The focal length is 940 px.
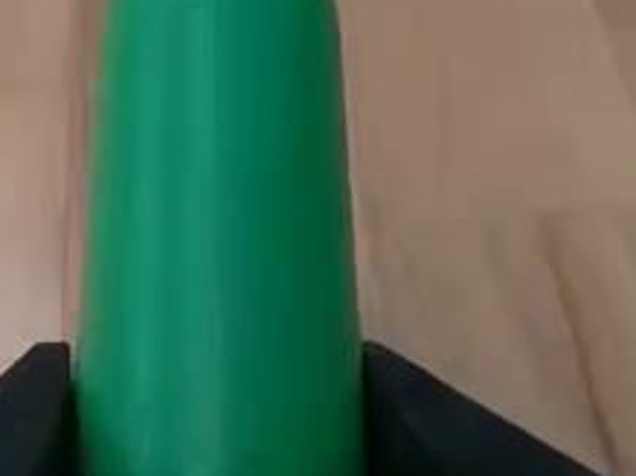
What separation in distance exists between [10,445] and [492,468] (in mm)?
39

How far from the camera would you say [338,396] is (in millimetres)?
90

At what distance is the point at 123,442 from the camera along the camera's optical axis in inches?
3.28

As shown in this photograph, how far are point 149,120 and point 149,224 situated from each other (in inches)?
0.48

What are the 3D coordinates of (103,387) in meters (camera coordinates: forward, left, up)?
(0.087, 0.020, -0.014)

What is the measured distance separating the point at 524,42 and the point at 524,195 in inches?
1.32

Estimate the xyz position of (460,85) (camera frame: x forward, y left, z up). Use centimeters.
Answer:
(16.8, -2.3, 2.6)

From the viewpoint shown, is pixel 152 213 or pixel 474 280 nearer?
pixel 152 213

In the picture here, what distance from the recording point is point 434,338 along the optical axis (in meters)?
0.141

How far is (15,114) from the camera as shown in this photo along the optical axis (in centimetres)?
15.4

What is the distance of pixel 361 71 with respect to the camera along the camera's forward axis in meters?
0.168

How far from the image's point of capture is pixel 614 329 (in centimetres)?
14.6

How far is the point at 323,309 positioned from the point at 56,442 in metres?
0.028

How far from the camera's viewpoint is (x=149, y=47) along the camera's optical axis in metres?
0.102

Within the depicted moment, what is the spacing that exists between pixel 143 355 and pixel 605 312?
83 mm

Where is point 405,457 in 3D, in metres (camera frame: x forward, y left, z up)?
(0.087, -0.007, -0.019)

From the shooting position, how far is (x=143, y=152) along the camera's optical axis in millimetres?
96

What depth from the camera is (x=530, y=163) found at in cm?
16.1
